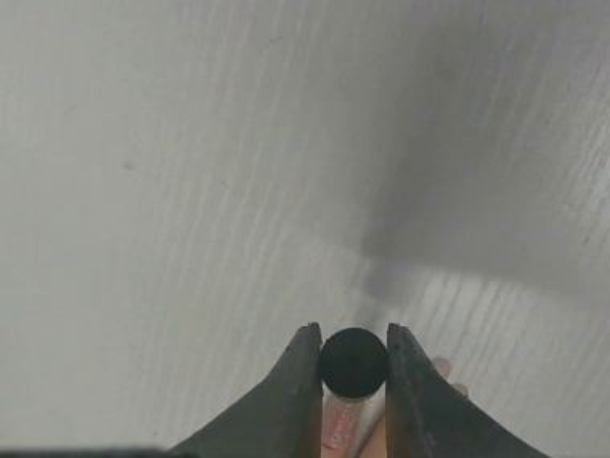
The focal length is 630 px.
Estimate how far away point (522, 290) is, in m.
0.168
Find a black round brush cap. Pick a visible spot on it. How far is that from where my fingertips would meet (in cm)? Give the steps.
Where the fingertips would meet: at (355, 337), depth ≈ 14.9 cm
Black round brush cap: at (353, 355), depth ≈ 13.5 cm
Ahead = object depth − fingertip depth = 13.5 − 14.9 = -1.4 cm
Right of the fingertips ≈ 0.0 cm
Down from the fingertips ≈ 0.2 cm
Distance = √(ahead² + right² + down²) = √((-1.4)² + 0.0² + 0.2²) = 1.4 cm
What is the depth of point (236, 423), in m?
0.088
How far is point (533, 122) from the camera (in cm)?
15.1
